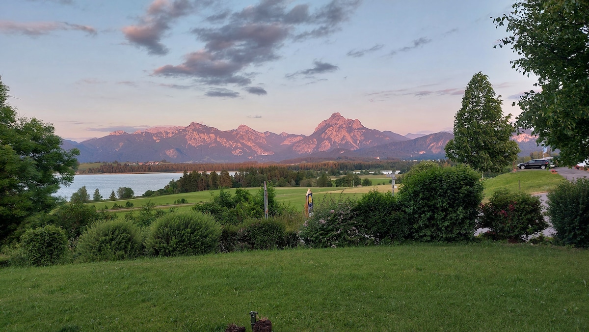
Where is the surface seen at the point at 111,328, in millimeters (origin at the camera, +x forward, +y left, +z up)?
(4254, 2508, -2219)

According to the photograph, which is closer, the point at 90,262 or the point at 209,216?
the point at 90,262

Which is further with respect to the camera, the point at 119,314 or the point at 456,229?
the point at 456,229

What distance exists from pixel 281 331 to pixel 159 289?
2.83m

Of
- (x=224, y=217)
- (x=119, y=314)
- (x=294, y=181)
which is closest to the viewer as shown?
(x=119, y=314)

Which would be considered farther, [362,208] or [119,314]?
[362,208]

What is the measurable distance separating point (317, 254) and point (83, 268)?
19.4 feet

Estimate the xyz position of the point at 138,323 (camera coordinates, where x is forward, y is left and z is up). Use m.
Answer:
(4.40, 2.21, -2.23)

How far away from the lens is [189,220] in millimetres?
9898

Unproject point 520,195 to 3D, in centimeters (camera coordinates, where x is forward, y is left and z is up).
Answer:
(1075, -780, -103)

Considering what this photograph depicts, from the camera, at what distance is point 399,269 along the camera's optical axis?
7.00 metres

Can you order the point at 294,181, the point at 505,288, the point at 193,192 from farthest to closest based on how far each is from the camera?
1. the point at 294,181
2. the point at 193,192
3. the point at 505,288

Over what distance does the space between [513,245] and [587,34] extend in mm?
6117

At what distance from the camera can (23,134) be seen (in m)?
21.0

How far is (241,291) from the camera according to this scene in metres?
5.70

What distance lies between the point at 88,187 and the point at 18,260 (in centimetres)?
5237

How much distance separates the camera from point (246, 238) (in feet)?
35.8

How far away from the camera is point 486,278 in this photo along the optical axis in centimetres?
625

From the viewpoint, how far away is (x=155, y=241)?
9445mm

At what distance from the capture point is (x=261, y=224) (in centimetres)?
1105

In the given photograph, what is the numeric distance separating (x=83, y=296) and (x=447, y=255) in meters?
8.29

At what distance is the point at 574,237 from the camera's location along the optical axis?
941cm

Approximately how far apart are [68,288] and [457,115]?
724 inches
